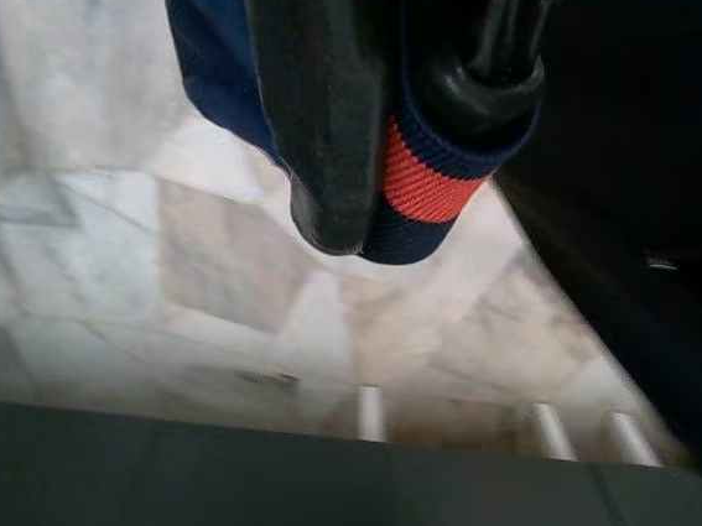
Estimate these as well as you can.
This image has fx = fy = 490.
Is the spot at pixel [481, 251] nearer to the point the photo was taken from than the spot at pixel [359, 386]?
yes
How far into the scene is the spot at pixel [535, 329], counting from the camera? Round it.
approx. 0.95 meters
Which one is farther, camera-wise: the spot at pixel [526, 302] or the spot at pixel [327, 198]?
the spot at pixel [526, 302]
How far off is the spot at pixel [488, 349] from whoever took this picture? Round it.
approx. 0.98 meters
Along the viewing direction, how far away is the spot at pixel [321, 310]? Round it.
approx. 0.93 meters
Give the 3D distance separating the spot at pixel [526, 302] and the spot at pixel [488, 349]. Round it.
approx. 0.13 meters
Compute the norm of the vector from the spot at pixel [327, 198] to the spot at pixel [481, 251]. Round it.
approx. 0.82 meters
